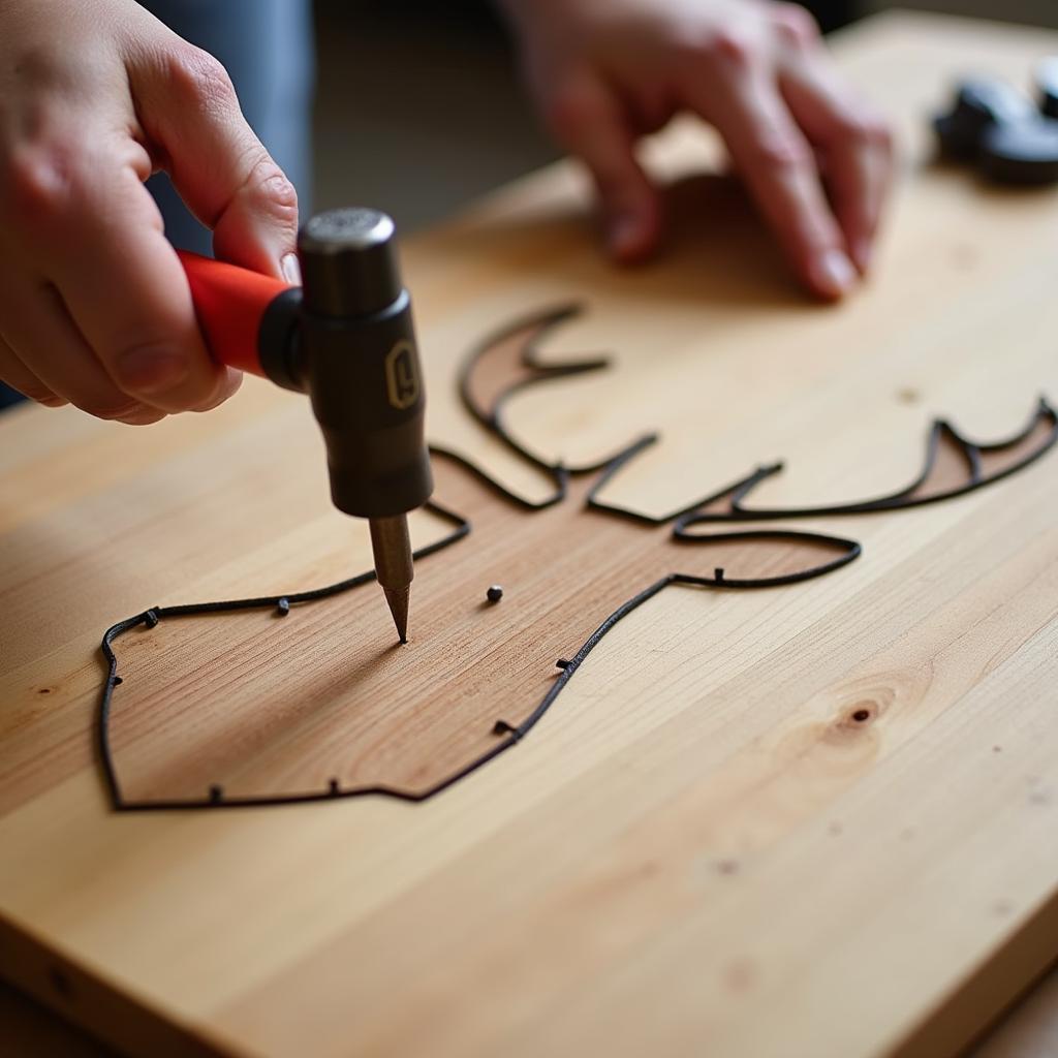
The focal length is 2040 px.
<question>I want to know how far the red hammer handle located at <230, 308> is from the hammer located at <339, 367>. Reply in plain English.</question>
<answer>approx 4.0 cm</answer>
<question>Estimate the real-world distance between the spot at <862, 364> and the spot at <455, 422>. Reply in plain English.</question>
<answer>It comes to 15.7 cm.</answer>
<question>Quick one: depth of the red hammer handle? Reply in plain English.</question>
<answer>Depth: 53.7 cm.</answer>
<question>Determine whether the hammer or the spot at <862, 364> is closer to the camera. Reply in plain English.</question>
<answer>I'd say the hammer.</answer>
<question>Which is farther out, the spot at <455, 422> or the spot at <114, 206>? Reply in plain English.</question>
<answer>the spot at <455, 422></answer>
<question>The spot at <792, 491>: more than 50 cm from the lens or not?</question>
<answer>yes</answer>
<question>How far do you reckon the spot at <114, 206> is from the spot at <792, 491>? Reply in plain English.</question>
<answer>About 25.6 cm.</answer>
